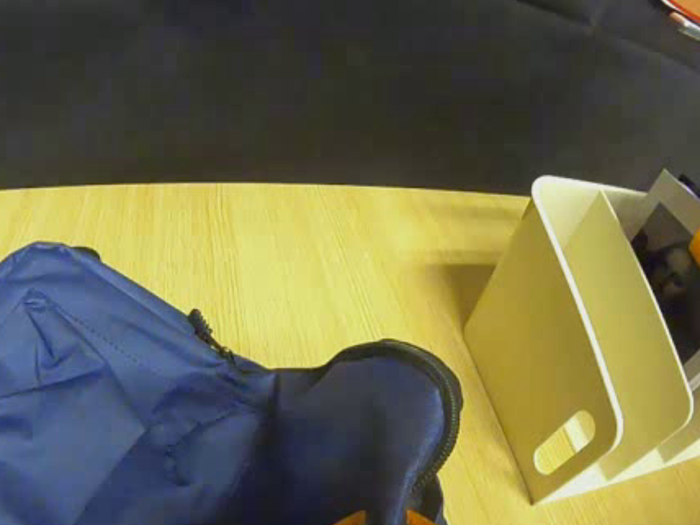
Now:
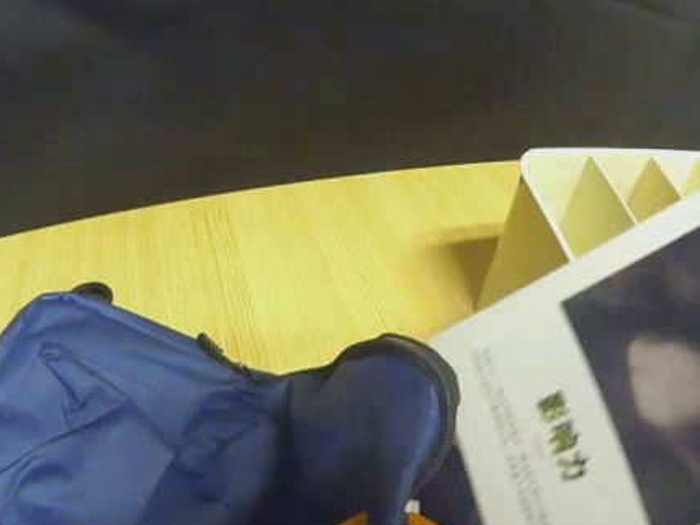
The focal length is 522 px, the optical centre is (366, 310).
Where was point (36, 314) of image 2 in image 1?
[27, 260]
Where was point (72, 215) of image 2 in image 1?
[74, 179]
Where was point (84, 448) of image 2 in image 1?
[50, 407]
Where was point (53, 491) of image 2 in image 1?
[9, 446]
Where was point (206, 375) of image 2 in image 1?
[190, 354]
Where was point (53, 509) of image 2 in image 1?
[5, 465]
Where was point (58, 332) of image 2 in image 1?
[45, 283]
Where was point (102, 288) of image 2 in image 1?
[93, 253]
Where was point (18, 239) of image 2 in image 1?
[16, 194]
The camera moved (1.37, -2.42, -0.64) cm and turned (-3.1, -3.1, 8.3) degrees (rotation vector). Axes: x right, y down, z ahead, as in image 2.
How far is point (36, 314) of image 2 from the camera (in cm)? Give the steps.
Same point in image 1: (27, 260)
Lens distortion: too large to triangulate
Estimated depth ≈ 34.0 cm
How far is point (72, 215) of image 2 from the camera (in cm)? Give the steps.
Same point in image 1: (74, 179)
Lens distortion: too large to triangulate
Estimated depth ≈ 56.4 cm
